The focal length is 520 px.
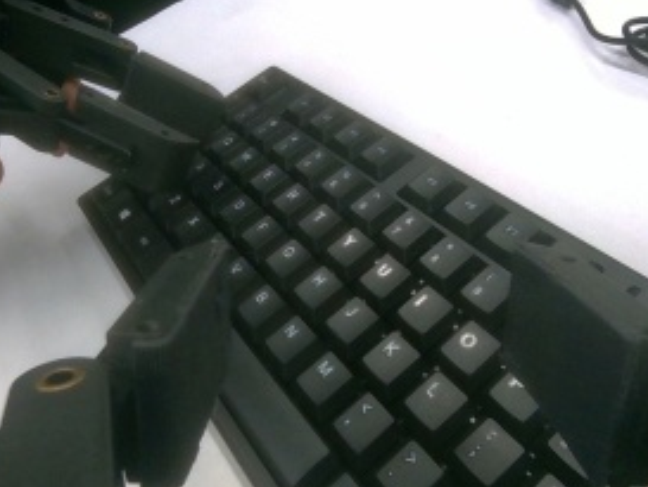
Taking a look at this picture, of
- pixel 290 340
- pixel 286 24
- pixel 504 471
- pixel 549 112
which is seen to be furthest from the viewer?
pixel 286 24

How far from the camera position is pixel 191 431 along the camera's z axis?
0.247 ft

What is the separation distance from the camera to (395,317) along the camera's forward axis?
0.551ft

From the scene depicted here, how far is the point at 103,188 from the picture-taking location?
0.827 ft

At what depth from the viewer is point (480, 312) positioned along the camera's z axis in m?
0.160

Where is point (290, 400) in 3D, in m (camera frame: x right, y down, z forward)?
(-0.010, 0.049, 0.161)

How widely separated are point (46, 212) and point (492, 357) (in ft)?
0.802

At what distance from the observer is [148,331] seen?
2.69 inches

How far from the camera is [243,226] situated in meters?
0.212

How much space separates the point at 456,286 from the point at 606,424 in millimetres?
98

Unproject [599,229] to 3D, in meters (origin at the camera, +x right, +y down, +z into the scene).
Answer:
(0.104, -0.005, 0.195)

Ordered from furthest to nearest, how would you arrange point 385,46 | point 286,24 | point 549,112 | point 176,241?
point 286,24
point 385,46
point 549,112
point 176,241

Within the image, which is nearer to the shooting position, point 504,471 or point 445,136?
point 504,471

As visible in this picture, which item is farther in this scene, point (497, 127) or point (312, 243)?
point (497, 127)

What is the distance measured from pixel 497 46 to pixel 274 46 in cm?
14.2

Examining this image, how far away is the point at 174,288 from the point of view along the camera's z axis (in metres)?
0.080

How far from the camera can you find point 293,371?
0.167 meters

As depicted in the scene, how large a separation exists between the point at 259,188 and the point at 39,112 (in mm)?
89

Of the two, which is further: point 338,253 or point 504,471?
point 338,253

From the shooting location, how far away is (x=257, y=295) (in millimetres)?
186

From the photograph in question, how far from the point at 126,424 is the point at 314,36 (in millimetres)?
311

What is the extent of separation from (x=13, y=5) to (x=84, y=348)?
138 millimetres

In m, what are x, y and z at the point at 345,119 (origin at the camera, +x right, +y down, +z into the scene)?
(0.010, -0.056, 0.236)
